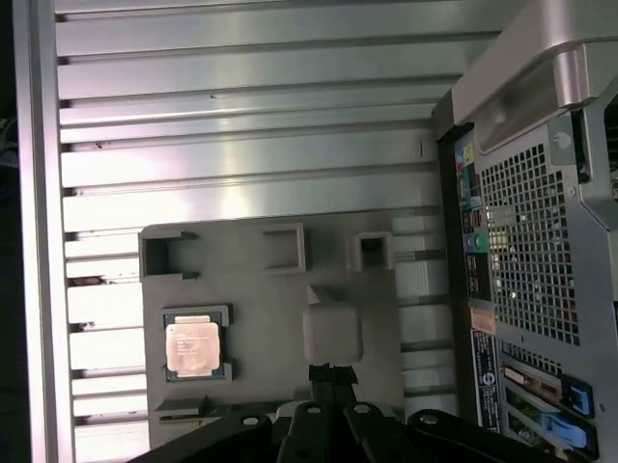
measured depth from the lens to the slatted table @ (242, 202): 33.6 cm
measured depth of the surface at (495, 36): 35.1 cm
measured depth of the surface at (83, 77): 33.9 cm
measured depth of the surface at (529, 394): 26.0 cm
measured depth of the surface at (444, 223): 32.3 cm
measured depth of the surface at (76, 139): 33.7 cm
